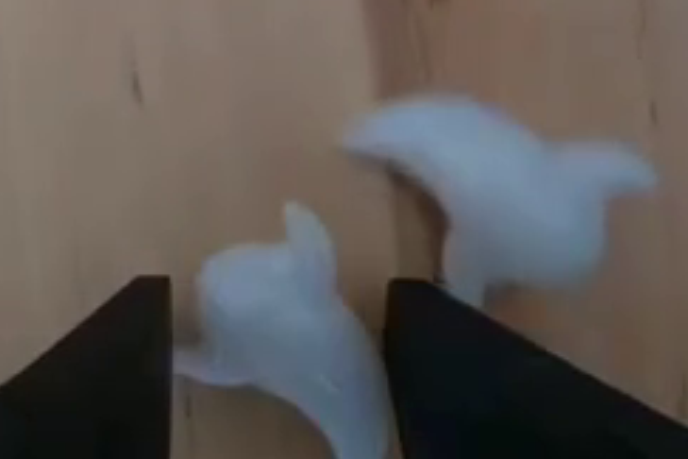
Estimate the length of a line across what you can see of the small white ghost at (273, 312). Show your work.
Real size: about 2.6 cm
Endpoints: (204, 265), (386, 389)
Size in the image = sqrt((386 - 204)^2 + (389 - 265)^2) = 220 px
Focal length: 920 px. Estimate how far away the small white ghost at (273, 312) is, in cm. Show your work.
Distance from the camera = focal length * real size / size in the image = 920 * 2.6 / 220 = 10.9 cm
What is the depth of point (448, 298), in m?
0.099
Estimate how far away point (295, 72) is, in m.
0.115
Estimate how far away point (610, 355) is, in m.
0.111
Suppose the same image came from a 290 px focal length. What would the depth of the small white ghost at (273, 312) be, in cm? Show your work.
Distance from the camera = focal length * real size / size in the image = 290 * 2.6 / 220 = 3.4 cm
